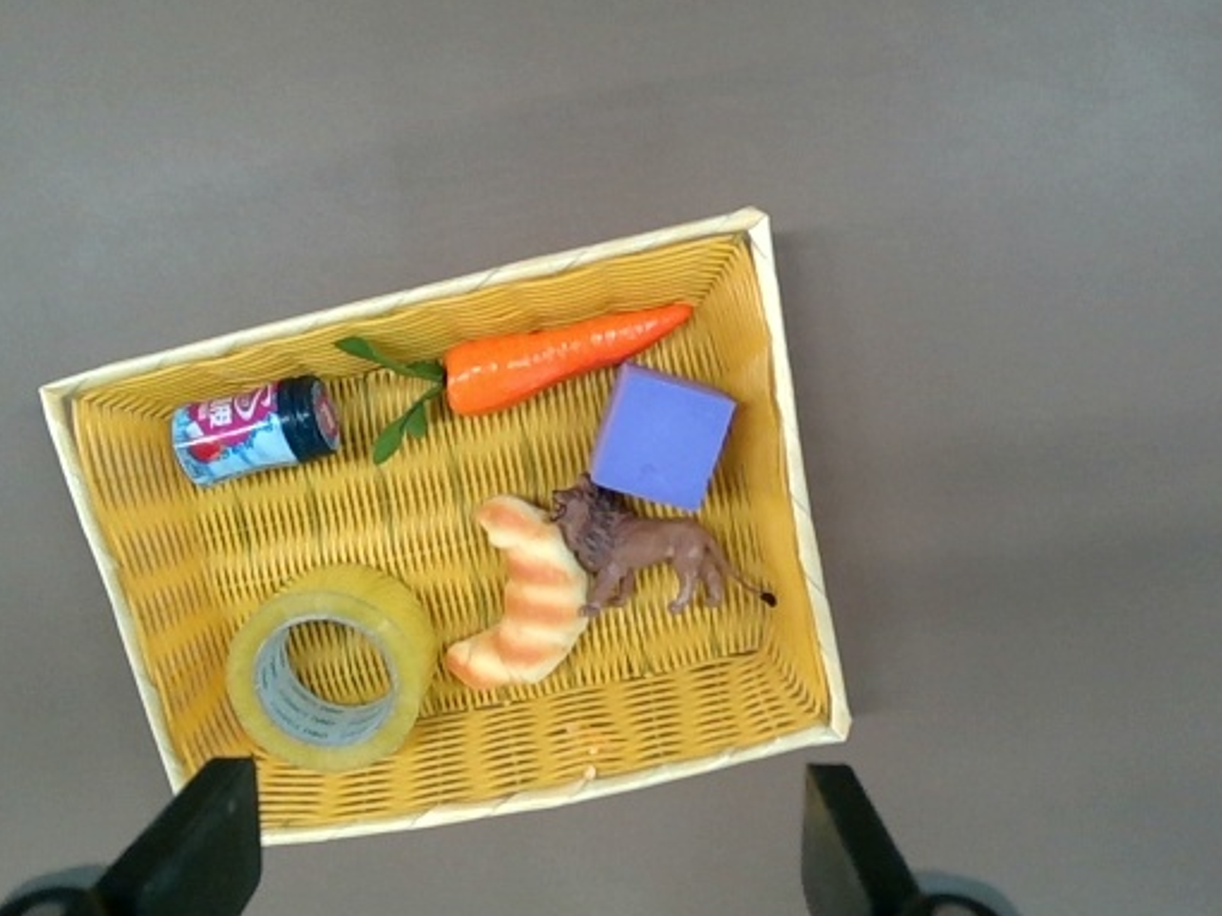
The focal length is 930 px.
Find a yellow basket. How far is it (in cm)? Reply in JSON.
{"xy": [661, 697], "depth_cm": 54.4}
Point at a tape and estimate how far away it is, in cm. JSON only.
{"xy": [304, 730], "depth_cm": 54.1}
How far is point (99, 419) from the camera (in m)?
0.500
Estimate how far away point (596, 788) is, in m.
0.501
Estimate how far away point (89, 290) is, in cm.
53.8
